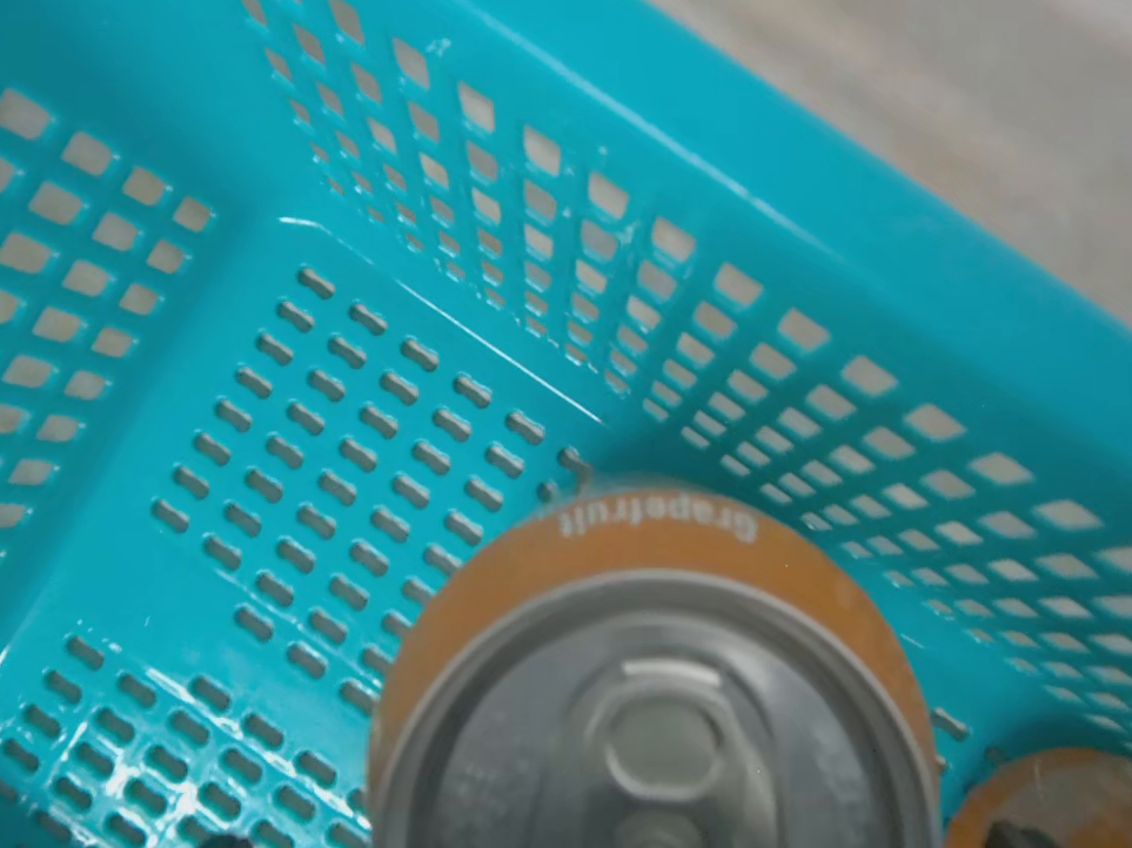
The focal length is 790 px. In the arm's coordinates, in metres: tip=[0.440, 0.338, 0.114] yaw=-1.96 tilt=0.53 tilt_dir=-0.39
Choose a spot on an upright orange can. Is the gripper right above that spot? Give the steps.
Upright orange can: at (655, 781)
Going straight down, the gripper lands at: (631, 843)
Error right in the picture ≈ 0.002 m
Error up in the picture ≈ 0.014 m
Picture right, in the arm's axes = (cos(yaw), sin(yaw)) = (cos(-1.96), sin(-1.96)) = (-0.379, -0.925)
Picture up, in the arm's axes = (-sin(yaw), cos(yaw)) = (0.925, -0.379)
Move = error right * picture right + error up * picture up = 0.002 * (-0.379, -0.925) + 0.014 * (0.925, -0.379) = (0.012, -0.007) m
Goal = tip + move = (0.440, 0.338) + (0.012, -0.007) = (0.452, 0.331) m
Distance to move = sqrt(0.012^2 + (-0.007)^2) = 0.014 m
Lined up (within 0.02 m)? 0.014 < 0.02, so yes
